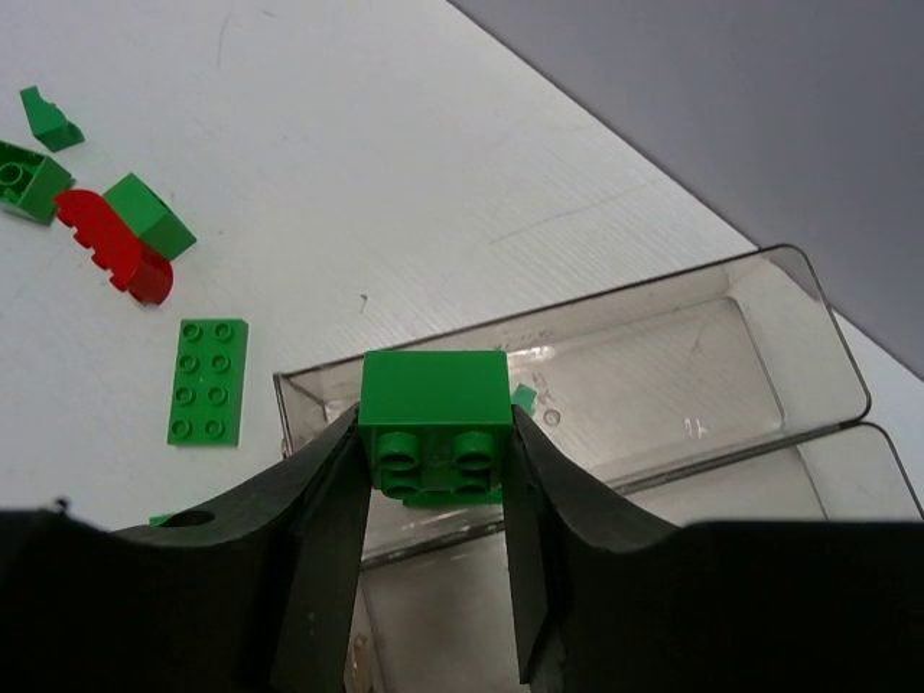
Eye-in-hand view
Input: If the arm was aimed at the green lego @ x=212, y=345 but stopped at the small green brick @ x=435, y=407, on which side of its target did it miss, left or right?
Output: right
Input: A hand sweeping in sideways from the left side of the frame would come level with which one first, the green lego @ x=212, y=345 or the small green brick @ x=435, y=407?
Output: the green lego
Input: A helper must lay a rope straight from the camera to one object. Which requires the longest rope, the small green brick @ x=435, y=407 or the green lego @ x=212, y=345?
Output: the green lego
